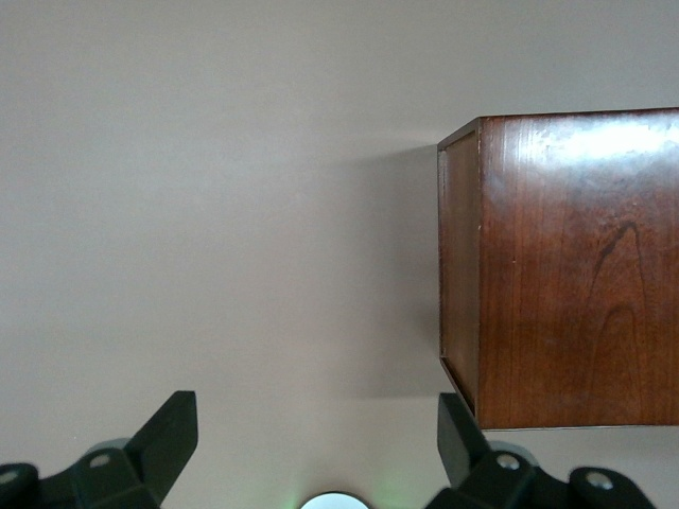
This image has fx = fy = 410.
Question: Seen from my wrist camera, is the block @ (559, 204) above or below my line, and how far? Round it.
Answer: up by 10 centimeters

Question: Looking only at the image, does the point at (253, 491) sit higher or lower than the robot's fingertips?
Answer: lower

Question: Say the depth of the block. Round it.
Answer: 42 centimeters

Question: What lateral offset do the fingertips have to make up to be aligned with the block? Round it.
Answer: right by 23 centimeters

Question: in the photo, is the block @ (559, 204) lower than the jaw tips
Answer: no

